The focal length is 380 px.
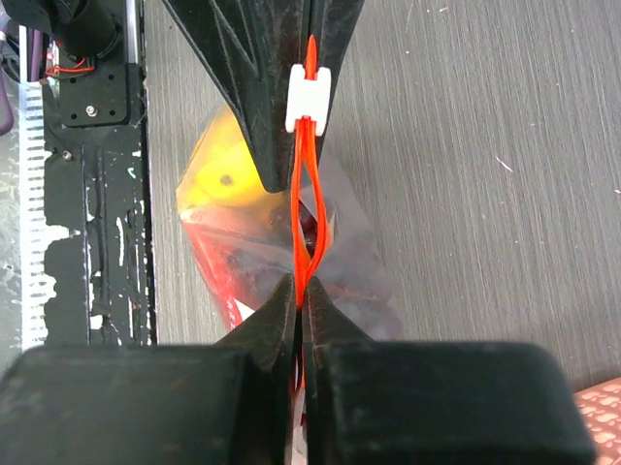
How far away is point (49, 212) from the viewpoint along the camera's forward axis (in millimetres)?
390

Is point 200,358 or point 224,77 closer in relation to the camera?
point 200,358

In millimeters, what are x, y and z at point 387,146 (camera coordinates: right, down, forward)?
(87, -96, 403)

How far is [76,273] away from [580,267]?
0.518 m

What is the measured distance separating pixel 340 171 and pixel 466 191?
134 mm

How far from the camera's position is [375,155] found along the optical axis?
1.319 ft

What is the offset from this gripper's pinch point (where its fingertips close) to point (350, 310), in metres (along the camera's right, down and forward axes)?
(0.047, 0.055, 0.228)

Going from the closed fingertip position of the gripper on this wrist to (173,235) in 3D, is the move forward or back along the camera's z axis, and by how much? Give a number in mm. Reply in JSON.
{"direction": "forward", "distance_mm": 241}

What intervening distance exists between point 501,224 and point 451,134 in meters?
0.108

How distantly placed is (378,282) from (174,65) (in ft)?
1.050

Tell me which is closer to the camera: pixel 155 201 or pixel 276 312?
pixel 276 312

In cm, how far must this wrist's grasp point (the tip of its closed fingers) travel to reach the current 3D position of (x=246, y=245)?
6.9

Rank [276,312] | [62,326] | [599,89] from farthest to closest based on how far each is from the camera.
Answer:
[599,89]
[62,326]
[276,312]

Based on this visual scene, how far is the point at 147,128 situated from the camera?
409 mm

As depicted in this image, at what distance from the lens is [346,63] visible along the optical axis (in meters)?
0.414

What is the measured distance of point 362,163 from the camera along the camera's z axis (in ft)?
1.316

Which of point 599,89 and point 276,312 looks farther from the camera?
point 599,89

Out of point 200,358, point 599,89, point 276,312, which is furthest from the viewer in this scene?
point 599,89

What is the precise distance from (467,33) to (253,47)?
1.351 feet

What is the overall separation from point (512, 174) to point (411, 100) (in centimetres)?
13.3

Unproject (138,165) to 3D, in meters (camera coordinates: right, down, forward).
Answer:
(-0.175, -0.075, 0.397)

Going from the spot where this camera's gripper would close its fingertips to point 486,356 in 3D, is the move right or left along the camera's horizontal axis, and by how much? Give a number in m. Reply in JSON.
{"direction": "right", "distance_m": 0.019}

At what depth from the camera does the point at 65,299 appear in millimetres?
380

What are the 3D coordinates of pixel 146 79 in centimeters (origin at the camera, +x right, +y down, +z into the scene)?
(-17.3, -17.1, 41.1)

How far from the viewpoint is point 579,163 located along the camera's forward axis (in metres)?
0.404

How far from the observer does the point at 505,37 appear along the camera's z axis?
1.376ft

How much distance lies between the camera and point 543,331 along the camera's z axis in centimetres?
38.3
